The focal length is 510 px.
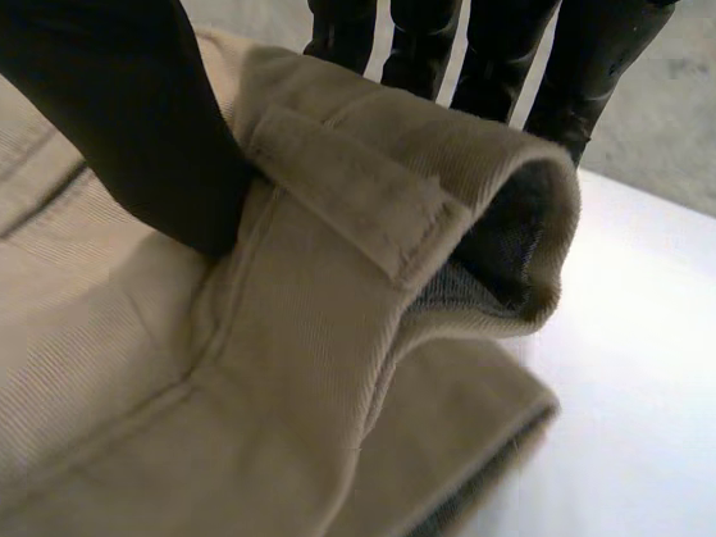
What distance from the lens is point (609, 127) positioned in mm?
461

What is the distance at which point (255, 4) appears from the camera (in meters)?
0.524

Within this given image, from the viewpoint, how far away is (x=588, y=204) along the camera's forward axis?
42.4 cm

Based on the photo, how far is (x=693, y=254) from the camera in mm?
399

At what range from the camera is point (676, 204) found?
18.52 inches

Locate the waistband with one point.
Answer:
(381, 199)

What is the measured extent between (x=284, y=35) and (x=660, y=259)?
416 mm

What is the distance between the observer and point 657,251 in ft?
1.277

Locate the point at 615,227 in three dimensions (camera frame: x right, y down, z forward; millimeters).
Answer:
(206, -33, 404)

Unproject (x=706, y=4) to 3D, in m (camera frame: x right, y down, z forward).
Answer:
(0.277, -0.210, 0.398)

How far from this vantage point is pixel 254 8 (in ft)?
1.729

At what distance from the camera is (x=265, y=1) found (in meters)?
0.520
